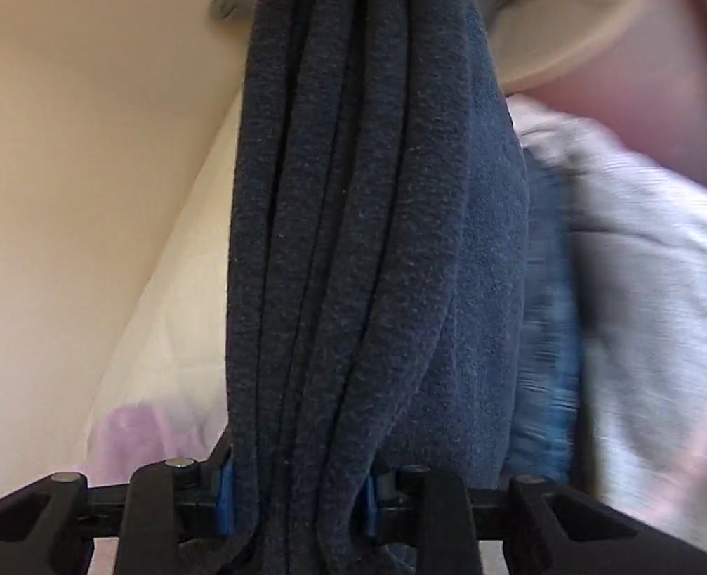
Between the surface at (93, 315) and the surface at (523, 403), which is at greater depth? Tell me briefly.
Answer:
The farther one is the surface at (93, 315).
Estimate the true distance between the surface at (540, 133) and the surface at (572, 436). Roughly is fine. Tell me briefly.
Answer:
Roughly 0.33 m in a straight line.
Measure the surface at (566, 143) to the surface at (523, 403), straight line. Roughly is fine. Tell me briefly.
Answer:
0.28 m
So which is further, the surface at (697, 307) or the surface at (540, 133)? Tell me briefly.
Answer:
I'd go with the surface at (540, 133).
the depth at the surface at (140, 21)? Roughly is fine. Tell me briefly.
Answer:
About 0.74 m from the camera.
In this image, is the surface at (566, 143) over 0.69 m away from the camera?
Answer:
no
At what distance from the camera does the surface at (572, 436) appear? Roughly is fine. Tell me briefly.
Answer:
About 0.40 m from the camera.
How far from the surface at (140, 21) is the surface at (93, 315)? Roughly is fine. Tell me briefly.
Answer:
About 0.52 m apart.
